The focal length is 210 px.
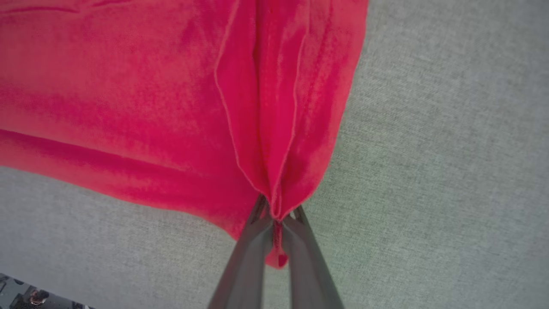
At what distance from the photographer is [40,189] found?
110 mm

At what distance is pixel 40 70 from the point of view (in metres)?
0.09

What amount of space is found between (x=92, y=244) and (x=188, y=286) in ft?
0.19

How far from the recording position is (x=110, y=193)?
0.10 metres

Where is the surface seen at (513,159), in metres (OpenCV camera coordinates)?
(0.117, 0.002, 0.099)

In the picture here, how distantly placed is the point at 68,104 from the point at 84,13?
42 mm

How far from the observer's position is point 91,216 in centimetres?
11.1

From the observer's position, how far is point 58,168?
3.92 inches

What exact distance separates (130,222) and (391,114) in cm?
14.2

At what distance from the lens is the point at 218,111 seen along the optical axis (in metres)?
0.09

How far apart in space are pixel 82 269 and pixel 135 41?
0.420 feet

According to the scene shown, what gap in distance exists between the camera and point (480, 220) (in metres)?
0.10

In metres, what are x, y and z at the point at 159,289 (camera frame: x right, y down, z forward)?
(-0.064, 0.075, 0.117)

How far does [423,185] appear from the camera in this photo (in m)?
0.10

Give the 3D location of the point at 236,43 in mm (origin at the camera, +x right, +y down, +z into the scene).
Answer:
(-16, -46, 87)

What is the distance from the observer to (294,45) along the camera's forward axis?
0.09 metres

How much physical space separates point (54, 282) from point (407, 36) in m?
0.23

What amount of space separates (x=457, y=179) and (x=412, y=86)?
0.05 meters
